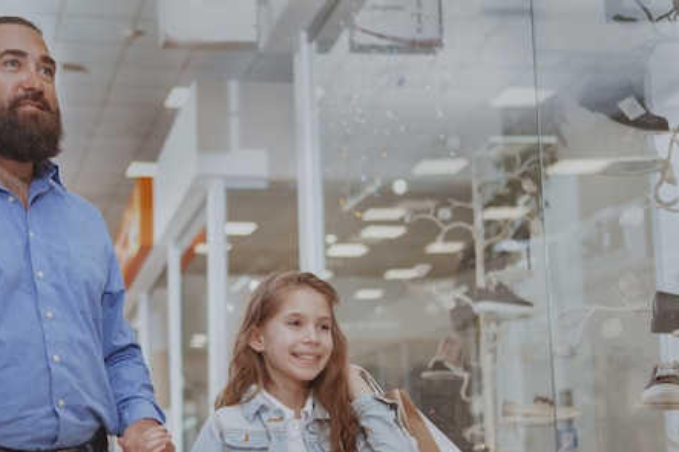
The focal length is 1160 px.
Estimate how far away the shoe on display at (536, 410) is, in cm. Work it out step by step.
Edge pixels: (503, 415), (579, 412)
Physical span: about 29.1 cm
Span in pixels = sqrt((579 - 503)^2 + (415 - 412)^2) = 76 px
Distance = focal length * physical span / span in pixels = 1160 * 29.1 / 76 = 444.2 cm
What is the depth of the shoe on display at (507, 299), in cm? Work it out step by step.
Edge pixels: (473, 298), (533, 304)
Physical span: about 23.0 cm
Span in pixels = sqrt((533 - 473)^2 + (304 - 298)^2) = 60 px
Distance = focal length * physical span / span in pixels = 1160 * 23.0 / 60 = 444.7 cm
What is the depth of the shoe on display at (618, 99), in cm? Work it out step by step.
Edge pixels: (582, 87), (669, 126)
Physical span: about 26.8 cm
Span in pixels = sqrt((669 - 582)^2 + (126 - 87)^2) = 95 px
Distance = focal length * physical span / span in pixels = 1160 * 26.8 / 95 = 327.2 cm
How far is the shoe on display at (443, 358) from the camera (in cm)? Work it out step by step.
Edge pixels: (420, 375), (469, 375)
Physical span: about 19.5 cm
Span in pixels = 469 - 420 = 49 px
Distance = focal length * physical span / span in pixels = 1160 * 19.5 / 49 = 461.6 cm
